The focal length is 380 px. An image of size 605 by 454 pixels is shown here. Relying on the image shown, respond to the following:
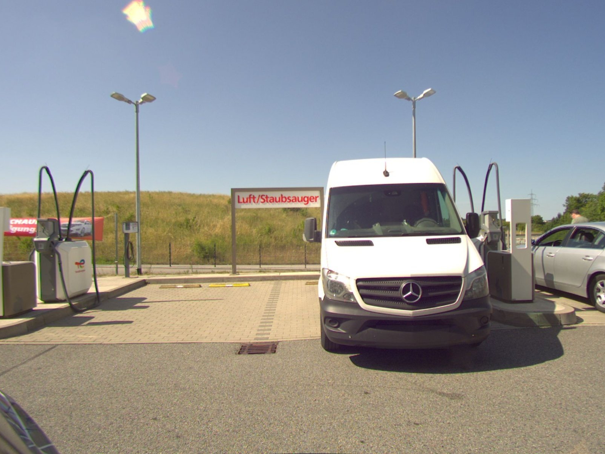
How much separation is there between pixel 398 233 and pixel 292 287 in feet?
17.7

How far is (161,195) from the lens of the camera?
57678 mm

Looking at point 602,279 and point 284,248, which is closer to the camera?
point 602,279

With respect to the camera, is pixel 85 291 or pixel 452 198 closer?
pixel 452 198

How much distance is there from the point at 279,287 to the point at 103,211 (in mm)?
36044

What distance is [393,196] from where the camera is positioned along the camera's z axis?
5.93 meters

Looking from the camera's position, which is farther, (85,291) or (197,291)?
(197,291)

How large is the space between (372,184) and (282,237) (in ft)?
98.7

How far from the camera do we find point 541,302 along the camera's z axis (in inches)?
237

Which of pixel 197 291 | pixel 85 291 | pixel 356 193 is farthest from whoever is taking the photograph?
pixel 197 291

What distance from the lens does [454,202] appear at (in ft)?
16.7

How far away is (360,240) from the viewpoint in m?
4.48

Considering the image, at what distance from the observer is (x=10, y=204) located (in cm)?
4265

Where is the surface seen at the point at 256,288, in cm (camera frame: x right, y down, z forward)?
(-112, 149, 942)

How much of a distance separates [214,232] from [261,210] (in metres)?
26.0

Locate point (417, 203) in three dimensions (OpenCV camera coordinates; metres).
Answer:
(1.85, -0.36, 6.00)

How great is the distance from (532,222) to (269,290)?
574 centimetres

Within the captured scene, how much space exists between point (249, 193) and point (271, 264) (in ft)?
58.7

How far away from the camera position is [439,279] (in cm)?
373

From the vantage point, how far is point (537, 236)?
5.75m

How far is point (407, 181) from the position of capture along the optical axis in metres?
5.20

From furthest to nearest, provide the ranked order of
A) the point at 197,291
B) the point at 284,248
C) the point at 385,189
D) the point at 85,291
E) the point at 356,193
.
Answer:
the point at 284,248
the point at 197,291
the point at 85,291
the point at 356,193
the point at 385,189

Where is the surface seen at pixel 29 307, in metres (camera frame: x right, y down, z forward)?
(-4.40, 1.27, 6.24)
